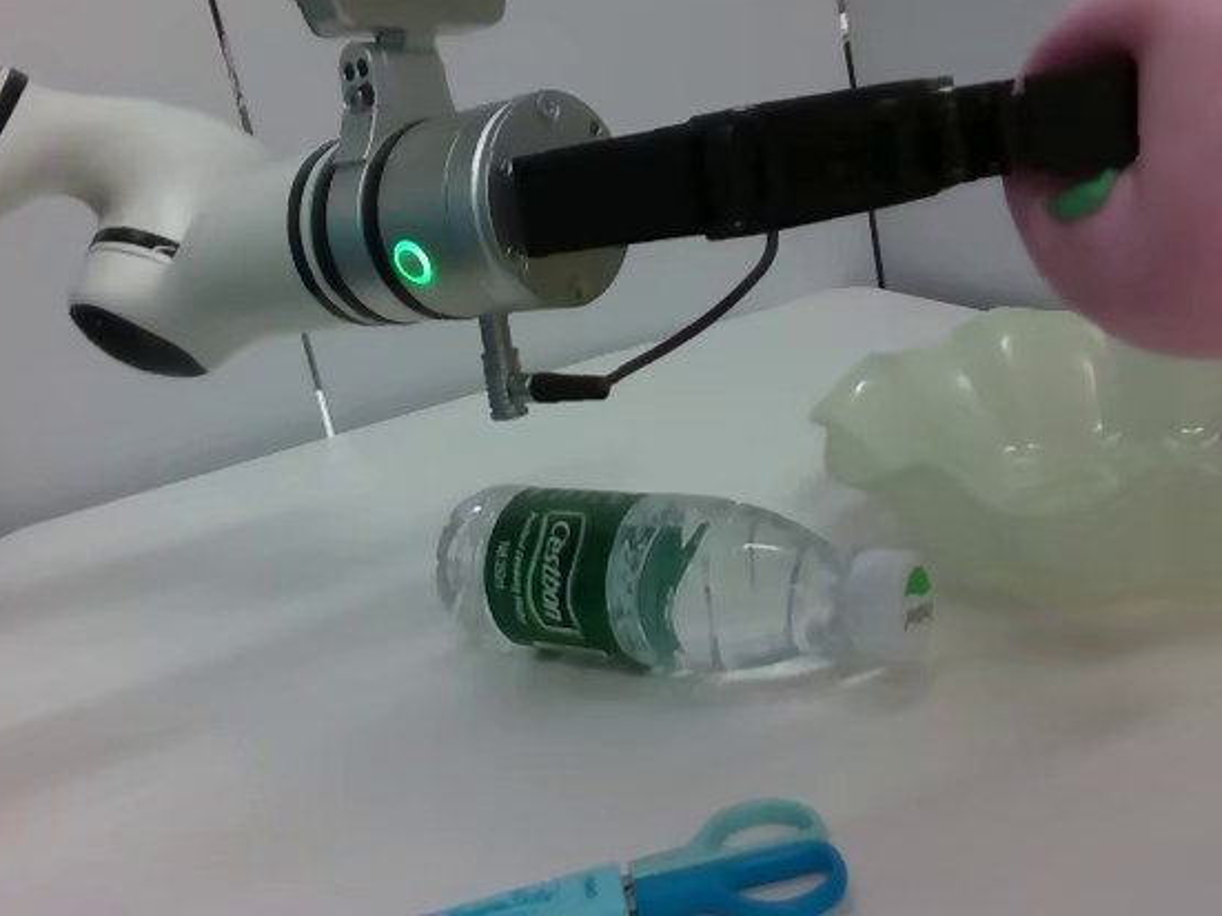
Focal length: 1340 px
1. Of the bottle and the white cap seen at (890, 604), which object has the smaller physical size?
the white cap
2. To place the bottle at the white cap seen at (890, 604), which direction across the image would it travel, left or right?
right
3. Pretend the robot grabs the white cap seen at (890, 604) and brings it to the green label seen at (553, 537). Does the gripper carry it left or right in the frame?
left
